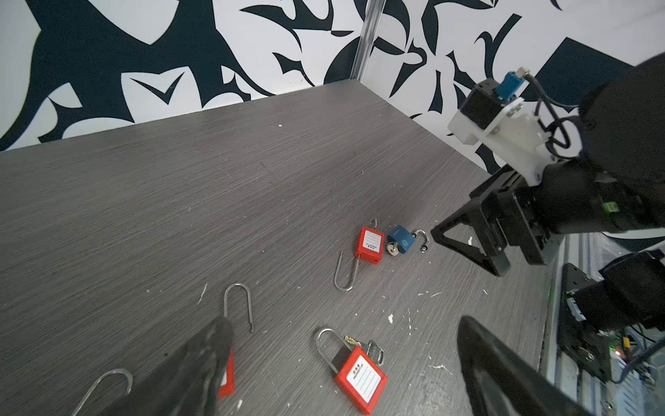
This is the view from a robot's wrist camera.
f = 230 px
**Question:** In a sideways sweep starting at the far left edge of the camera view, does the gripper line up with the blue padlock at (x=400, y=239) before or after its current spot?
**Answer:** after

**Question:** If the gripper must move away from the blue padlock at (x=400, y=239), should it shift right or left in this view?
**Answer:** left

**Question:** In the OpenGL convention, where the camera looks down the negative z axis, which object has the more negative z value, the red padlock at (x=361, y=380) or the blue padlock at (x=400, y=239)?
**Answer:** the blue padlock

